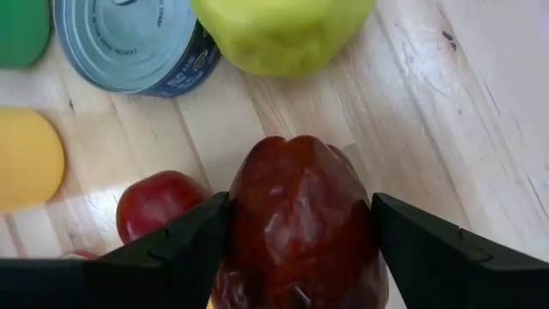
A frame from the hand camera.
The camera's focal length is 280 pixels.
(1) Suppose a depth sensor's output is colored so far things are bright and near things are dark. Which of the small red fruit at 159,204 or the dark red pepper at 298,224 shows up darker?
Solution: The dark red pepper.
(2) An instruction says 'move ___ from the dark red pepper at 298,224 to reach the small red fruit at 159,204' in the camera's view. Which word would make it wrong, left or right?
Solution: Right.
(3) For someone facing the camera, would it be right to tell them the dark red pepper at 298,224 is on their right compared to the small red fruit at 159,204?
Solution: No.
(4) If the gripper traveled in a straight line from the camera to each object, which trip would be longer, the dark red pepper at 298,224 or the small red fruit at 159,204?
Solution: The small red fruit.
